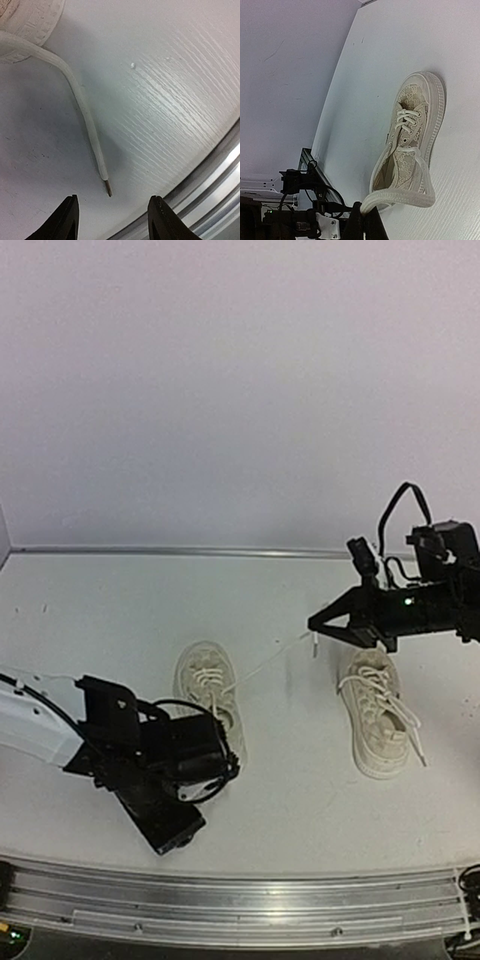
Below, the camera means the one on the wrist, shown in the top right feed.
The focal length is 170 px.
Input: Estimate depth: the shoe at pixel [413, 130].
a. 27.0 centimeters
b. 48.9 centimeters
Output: a
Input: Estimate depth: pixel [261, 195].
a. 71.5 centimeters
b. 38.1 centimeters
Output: a
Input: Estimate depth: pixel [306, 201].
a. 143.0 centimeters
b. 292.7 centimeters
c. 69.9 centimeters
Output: c
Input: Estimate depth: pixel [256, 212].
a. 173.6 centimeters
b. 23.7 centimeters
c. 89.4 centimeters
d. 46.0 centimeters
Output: b
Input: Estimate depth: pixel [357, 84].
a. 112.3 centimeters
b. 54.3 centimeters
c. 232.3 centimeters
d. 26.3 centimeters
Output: b
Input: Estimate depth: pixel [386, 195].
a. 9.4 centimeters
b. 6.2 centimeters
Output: a
